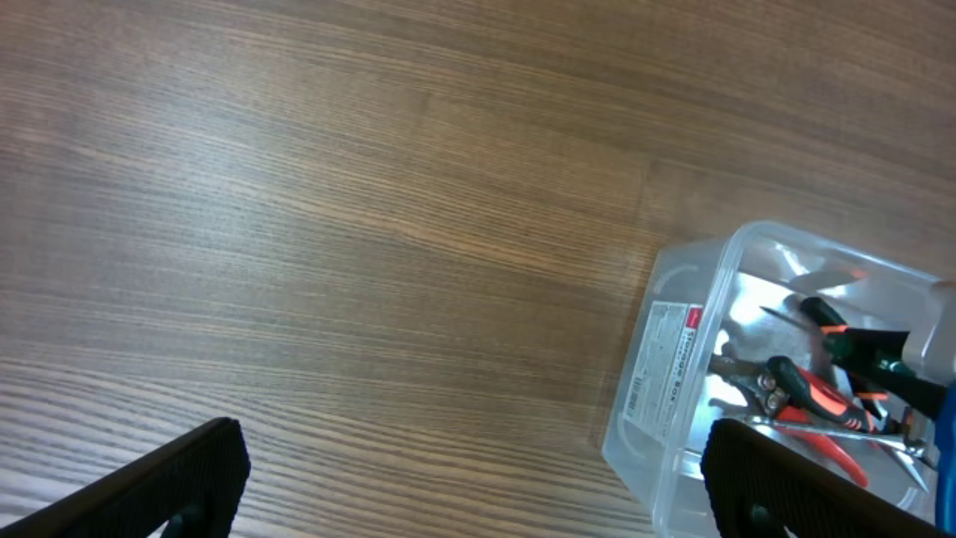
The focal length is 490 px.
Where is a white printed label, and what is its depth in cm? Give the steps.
Location: (672, 326)
Opposite edges: (643, 429), (678, 304)
Size in the image = √((678 − 643)² + (429 − 304)²) = 130 px
Real size ≈ 7.8 cm
Distance = focal length × real size / size in the image = 490 × 7.8 / 130 = 29.4 cm
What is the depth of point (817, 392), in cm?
35.0
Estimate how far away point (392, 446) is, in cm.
32.5
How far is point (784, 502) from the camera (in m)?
0.072
